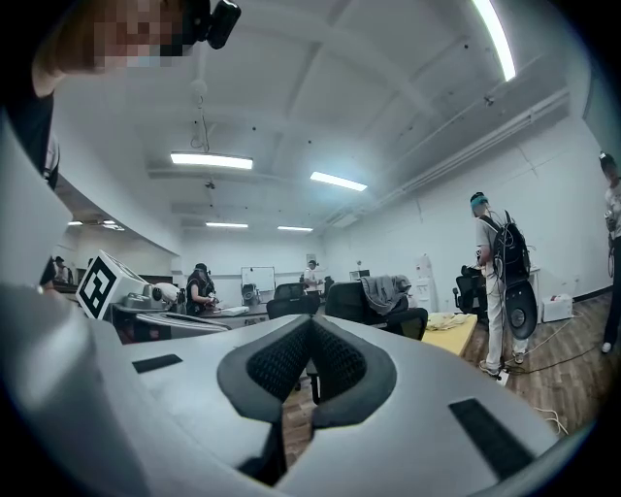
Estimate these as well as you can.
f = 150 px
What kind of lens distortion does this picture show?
Strong fisheye distortion
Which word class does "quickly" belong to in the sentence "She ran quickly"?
Adverb
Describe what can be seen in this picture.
A wide view past a gripper shows a white-walled room with office chairs, desks and several people, some of them wearing gear on their heads or backs.
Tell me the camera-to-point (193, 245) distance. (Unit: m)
4.6
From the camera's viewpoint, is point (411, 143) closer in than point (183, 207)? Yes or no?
yes
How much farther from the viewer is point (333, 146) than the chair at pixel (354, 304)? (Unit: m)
2.2
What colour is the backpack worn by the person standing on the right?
The backpack is black.
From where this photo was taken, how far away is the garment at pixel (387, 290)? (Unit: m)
0.4
